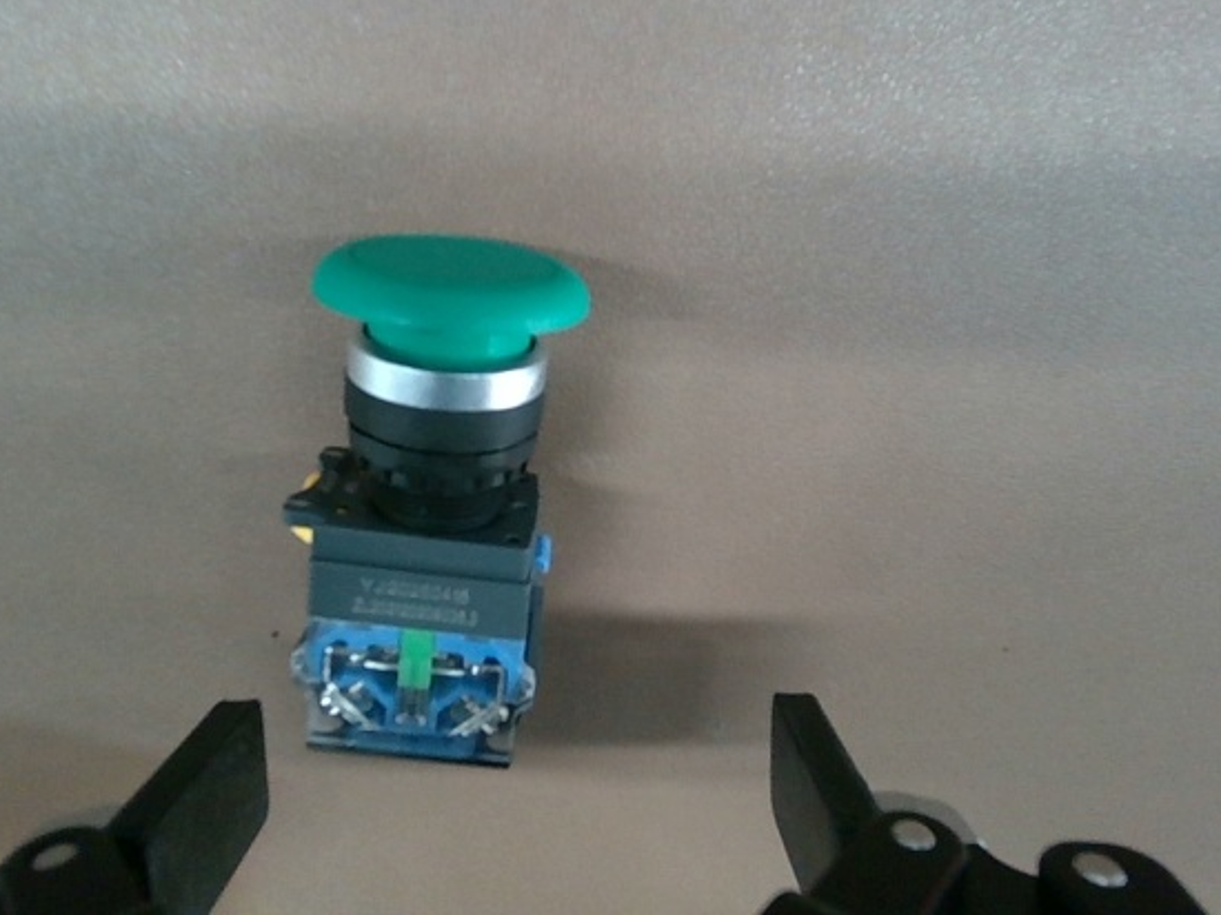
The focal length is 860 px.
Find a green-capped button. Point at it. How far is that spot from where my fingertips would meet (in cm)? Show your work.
Where the fingertips would meet: at (523, 717), depth: about 16.4 cm
Green-capped button: at (445, 303), depth: about 11.5 cm
Forward = object depth - fingertip depth = 11.5 - 16.4 = -4.9 cm
Right of the fingertips: about -0.7 cm
Down from the fingertips: about -7.4 cm
Total distance = sqrt(forward^2 + right^2 + down^2) = sqrt((-4.9)^2 + (-0.7)^2 + (-7.4)^2) = 8.9 cm
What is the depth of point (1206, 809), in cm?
17.2
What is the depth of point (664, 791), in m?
0.170
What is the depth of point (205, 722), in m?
0.139
